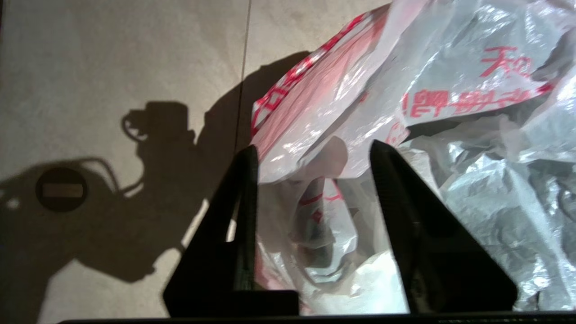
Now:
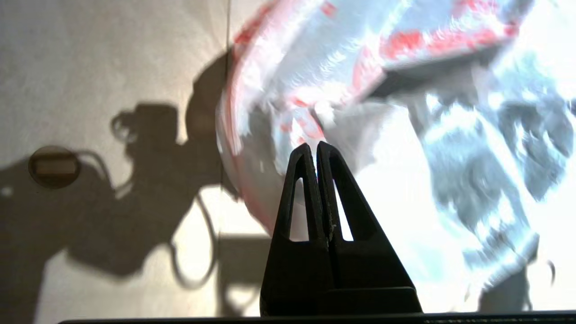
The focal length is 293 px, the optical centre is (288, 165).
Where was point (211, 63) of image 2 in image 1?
[225, 93]
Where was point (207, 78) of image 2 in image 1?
[220, 106]
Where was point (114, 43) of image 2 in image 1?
[129, 68]
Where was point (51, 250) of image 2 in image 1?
[52, 275]
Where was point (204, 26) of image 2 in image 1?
[220, 52]
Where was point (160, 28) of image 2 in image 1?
[176, 54]
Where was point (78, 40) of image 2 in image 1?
[94, 64]
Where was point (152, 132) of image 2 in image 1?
[162, 158]
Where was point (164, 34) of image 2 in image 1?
[179, 60]
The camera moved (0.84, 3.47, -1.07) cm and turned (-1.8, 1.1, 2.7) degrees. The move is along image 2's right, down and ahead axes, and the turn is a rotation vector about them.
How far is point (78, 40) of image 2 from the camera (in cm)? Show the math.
In image 1: (94, 64)
Lens distortion: small
Corrected for the turn = (94, 64) rotated by (1.8, -1.1, -2.7) degrees = (79, 62)
Disparity in y = 62 - 40 = 22 px
Pixels from centre = 62 - 165 = -103 px
Depth = (focal length × move down - pixels from centre × move ahead) / disparity = (293 × 3.47 - (-103) × (-1.07)) / 22 = (1016.71 - 110.21) / 22 = 906.5 / 22 = 41.2 cm
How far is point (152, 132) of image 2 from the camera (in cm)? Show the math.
In image 1: (162, 158)
Lens distortion: small
Corrected for the turn = (162, 158) rotated by (1.8, -1.1, -2.7) degrees = (155, 155)
Disparity in y = 155 - 132 = 23 px
Pixels from centre = 155 - 165 = -10 px
Depth = (focal length × move down - pixels from centre × move ahead) / disparity = (293 × 3.47 - (-10) × (-1.07)) / 23 = (1016.71 - 10.7) / 23 = 1006.01 / 23 = 43.7 cm
